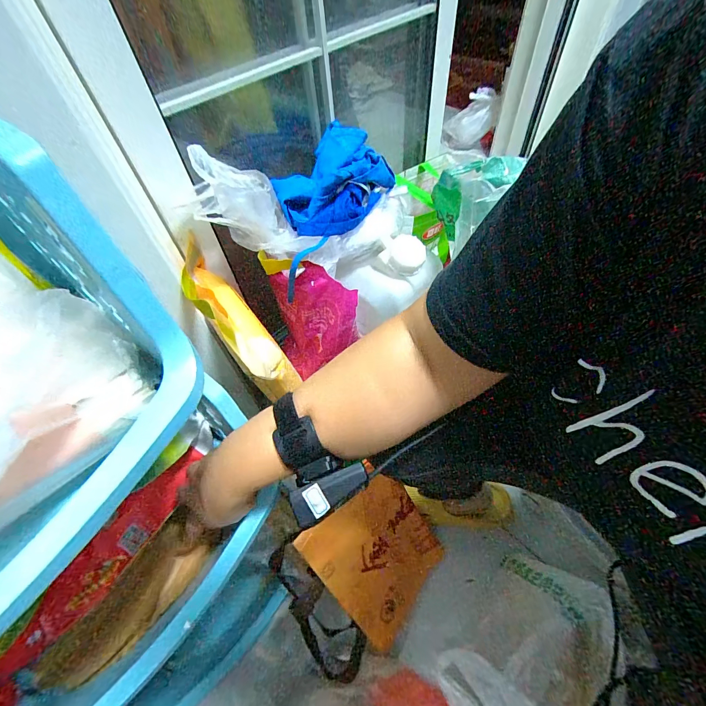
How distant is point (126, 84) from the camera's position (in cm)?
40.2

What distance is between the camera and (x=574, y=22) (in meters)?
1.033

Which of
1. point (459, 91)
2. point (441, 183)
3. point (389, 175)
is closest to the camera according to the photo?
point (441, 183)

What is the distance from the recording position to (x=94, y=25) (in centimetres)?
35.0

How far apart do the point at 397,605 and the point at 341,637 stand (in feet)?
0.341

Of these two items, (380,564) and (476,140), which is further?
(476,140)

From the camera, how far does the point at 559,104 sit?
3.943 feet

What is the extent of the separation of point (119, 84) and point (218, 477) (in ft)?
1.472

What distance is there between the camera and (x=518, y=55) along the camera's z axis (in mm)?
1207

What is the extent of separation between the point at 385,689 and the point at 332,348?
498mm

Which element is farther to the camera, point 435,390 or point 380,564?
point 380,564

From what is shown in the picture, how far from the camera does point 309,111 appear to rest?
0.667m

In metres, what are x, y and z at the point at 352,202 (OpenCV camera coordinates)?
(0.000, -0.261, 0.604)

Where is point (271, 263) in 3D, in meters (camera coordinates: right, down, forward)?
(-0.125, -0.137, 0.532)

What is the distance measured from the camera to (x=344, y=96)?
0.689m

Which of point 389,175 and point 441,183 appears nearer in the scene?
point 441,183

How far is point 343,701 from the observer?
430mm

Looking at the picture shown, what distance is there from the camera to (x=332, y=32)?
1.895ft

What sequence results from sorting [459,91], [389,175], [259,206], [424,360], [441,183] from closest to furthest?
[424,360], [259,206], [441,183], [389,175], [459,91]

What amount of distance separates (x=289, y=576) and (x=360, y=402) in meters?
0.420

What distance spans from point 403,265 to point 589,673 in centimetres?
60.5

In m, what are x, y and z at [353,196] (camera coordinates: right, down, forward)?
(0.001, -0.269, 0.598)

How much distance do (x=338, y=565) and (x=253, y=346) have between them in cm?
35.6
